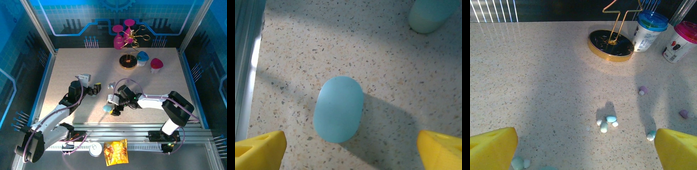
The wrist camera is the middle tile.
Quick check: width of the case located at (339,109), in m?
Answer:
I'd estimate 0.039 metres.
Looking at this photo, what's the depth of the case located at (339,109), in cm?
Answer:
11.5 centimetres.
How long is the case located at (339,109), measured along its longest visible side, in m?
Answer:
I'd guess 0.056 metres.
